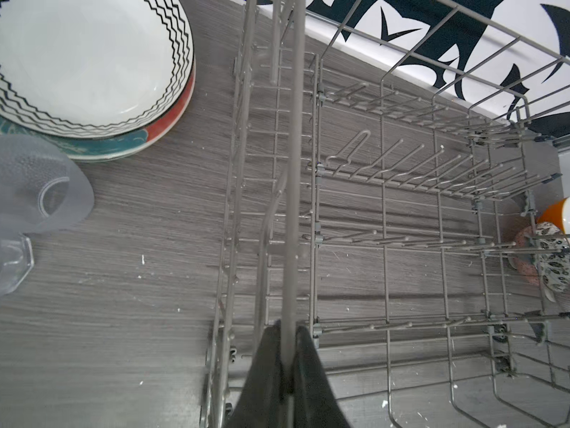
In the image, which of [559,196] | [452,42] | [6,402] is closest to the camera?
[6,402]

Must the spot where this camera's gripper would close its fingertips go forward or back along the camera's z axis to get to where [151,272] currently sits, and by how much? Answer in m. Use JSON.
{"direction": "forward", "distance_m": 0.174}

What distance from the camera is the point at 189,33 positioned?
25.7 centimetres

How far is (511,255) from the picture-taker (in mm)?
469

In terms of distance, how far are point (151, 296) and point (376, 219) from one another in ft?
1.071

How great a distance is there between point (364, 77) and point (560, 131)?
58.1 centimetres

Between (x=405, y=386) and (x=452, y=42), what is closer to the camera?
(x=405, y=386)

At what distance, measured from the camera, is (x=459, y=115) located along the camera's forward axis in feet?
1.631

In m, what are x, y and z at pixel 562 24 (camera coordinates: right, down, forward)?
(0.446, -0.286, 0.379)

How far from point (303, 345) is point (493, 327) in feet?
1.694

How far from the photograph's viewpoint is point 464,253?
0.432 meters

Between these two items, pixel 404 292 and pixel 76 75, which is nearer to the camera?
pixel 76 75

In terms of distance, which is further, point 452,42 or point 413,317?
point 452,42

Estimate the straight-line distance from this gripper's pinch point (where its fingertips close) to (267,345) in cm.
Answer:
1.5

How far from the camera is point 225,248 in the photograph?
30.2 cm

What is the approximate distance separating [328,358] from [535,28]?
0.589m

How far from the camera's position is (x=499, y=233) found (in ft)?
1.544

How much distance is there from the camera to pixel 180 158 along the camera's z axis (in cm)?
29.8

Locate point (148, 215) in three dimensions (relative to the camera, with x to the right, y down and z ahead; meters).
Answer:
(-0.160, 0.001, 0.278)

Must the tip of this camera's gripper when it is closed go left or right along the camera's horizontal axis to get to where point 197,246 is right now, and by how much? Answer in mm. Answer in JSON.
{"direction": "left", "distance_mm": 105}

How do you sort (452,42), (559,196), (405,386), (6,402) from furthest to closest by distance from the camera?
1. (559,196)
2. (452,42)
3. (405,386)
4. (6,402)

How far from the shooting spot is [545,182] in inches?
21.91

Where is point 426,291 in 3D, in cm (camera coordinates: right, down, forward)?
(22.8, 11.7, 39.3)

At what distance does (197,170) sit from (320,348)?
0.271m

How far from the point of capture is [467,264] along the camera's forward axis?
1.426 feet

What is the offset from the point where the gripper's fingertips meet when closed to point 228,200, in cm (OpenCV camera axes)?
(-7.2, -6.4, 20.8)

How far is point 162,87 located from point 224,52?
120 mm
